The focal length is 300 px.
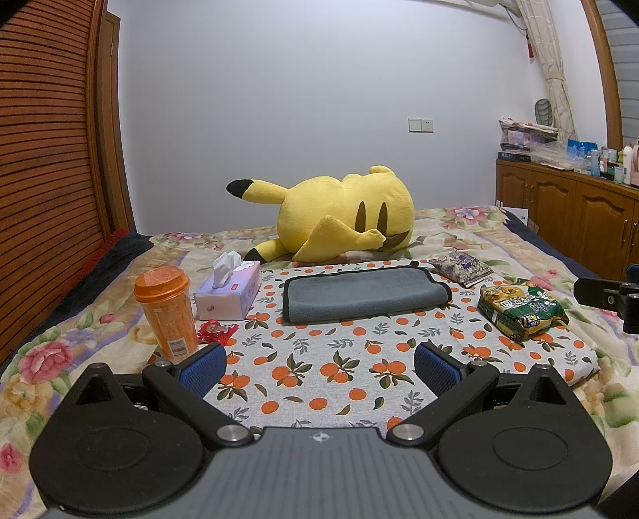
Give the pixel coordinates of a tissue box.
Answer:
(228, 293)

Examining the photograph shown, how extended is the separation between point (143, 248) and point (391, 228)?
0.796 meters

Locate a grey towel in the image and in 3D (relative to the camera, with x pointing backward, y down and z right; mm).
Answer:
(361,294), at (-547, 34, 72)

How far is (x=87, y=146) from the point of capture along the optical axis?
2.217 feet

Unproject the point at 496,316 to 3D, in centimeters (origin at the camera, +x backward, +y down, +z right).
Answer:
(-43.2, 6.6, 29.0)

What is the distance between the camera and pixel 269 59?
146.0cm

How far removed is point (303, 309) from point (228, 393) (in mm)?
196

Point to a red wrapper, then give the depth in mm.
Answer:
[215, 330], 467 mm

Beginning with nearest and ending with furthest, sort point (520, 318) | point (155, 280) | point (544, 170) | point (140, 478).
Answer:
1. point (140, 478)
2. point (155, 280)
3. point (520, 318)
4. point (544, 170)

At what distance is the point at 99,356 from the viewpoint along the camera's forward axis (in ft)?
1.345

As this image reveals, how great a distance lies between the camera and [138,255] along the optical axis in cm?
82.4

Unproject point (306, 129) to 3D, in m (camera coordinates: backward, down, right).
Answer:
(-1.664, -0.905, -0.099)

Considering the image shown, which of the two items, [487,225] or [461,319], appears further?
[487,225]

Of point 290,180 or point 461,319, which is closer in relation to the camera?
point 461,319

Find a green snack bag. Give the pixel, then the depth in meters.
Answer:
(521, 311), 0.399 meters

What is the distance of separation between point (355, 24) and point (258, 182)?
5.052 ft

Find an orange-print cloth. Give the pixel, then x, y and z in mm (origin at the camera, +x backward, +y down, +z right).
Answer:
(319, 359), at (-407, 116, -4)

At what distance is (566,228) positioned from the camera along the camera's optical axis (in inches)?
46.65

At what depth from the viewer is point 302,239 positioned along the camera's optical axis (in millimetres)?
781

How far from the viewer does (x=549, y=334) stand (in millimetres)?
389

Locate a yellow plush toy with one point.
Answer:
(343, 217)

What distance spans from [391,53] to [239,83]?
98.5cm

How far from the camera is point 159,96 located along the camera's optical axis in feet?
4.831
